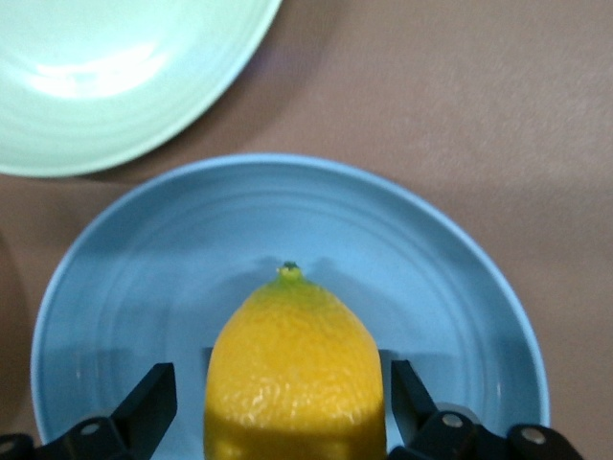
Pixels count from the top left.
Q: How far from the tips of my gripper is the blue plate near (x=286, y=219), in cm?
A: ~6.8cm
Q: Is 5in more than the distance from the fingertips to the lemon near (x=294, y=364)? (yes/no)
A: yes
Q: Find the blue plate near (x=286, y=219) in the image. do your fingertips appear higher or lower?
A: lower
